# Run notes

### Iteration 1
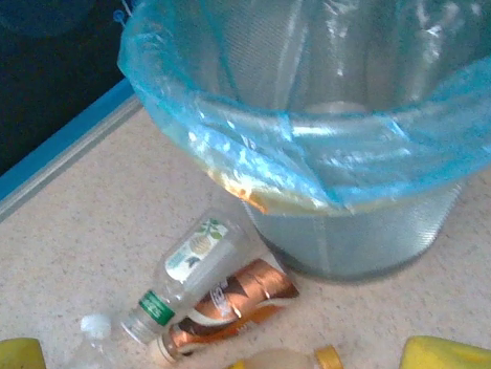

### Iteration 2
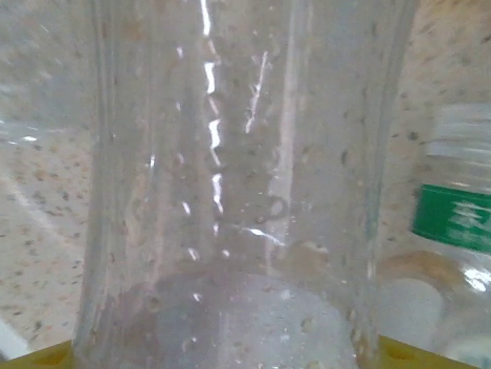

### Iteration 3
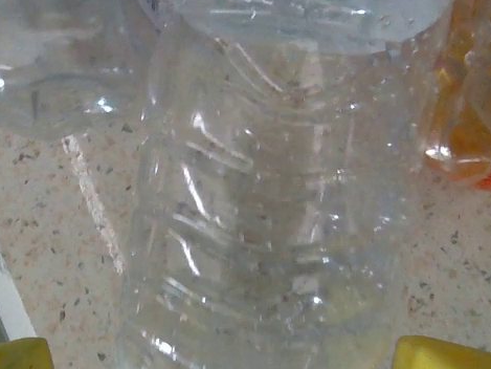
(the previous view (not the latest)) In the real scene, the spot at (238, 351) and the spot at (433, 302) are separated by fifteen centimetres, point to point.
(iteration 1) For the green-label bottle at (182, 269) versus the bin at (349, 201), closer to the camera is the bin.
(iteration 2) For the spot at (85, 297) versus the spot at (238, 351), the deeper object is the spot at (85, 297).
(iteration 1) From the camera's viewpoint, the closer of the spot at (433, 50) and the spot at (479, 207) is the spot at (433, 50).
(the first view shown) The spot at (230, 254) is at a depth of forty-three centimetres.
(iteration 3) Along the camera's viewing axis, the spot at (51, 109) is eleven centimetres out.
